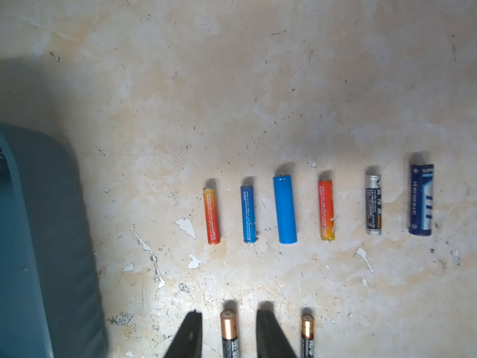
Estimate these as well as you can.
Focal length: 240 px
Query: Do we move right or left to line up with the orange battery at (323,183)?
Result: Looks like right.
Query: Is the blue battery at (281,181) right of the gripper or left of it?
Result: The answer is right.
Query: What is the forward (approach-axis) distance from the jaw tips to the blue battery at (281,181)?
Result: The blue battery at (281,181) is 10.0 centimeters ahead.
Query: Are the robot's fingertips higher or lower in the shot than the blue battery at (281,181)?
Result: In the shot, the robot's fingertips appear lower than the blue battery at (281,181).
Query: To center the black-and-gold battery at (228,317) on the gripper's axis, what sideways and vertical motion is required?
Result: You'd move 0.8 centimeters right and 8.3 centimeters down.
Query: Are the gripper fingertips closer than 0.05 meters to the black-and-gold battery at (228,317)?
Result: no
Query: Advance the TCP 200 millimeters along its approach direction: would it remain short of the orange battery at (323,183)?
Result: no
